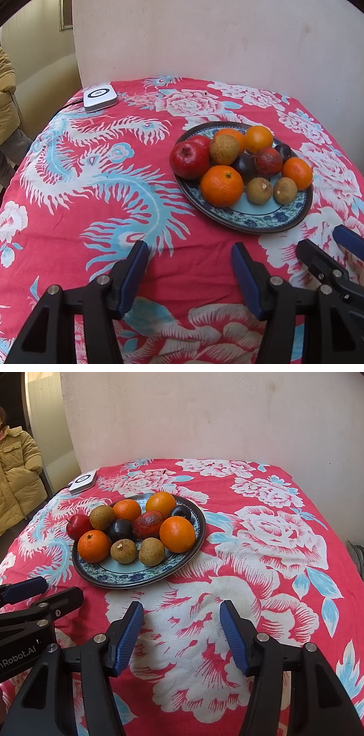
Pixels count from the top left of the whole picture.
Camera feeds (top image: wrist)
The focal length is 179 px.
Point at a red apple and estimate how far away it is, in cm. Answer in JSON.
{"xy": [189, 159], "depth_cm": 12.9}
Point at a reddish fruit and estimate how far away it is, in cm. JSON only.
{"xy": [268, 161], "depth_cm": 15.2}
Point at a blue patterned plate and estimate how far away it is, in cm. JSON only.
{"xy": [254, 222], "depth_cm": 13.8}
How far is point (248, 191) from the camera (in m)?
0.145
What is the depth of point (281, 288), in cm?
6.6
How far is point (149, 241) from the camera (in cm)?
12.9
